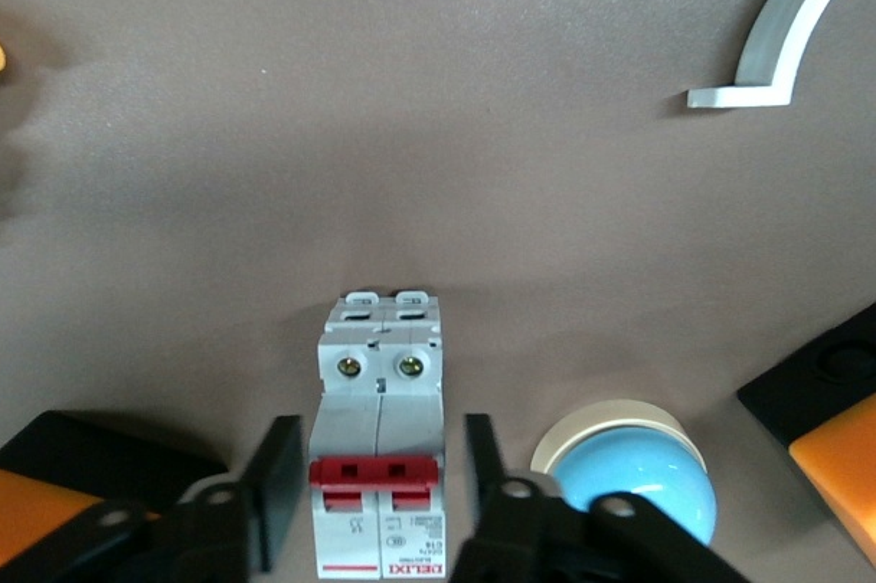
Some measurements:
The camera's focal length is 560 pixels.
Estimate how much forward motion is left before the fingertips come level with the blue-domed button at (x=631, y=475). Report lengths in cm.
1.5 cm.
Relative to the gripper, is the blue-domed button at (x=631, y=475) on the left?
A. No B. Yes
A
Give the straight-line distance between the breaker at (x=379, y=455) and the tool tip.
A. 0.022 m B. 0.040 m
A
